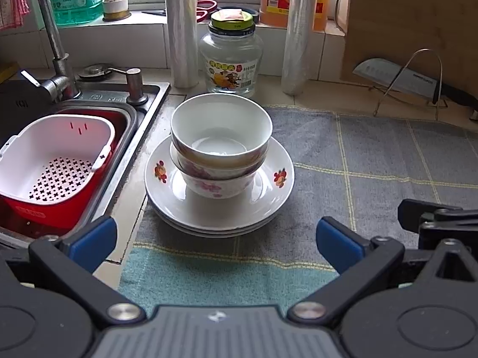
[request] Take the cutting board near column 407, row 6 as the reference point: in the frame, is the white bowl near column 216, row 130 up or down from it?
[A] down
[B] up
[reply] A
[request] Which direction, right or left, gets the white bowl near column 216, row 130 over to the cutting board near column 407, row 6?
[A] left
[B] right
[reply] B
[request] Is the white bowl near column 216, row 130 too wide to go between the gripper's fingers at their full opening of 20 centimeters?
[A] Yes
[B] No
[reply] B
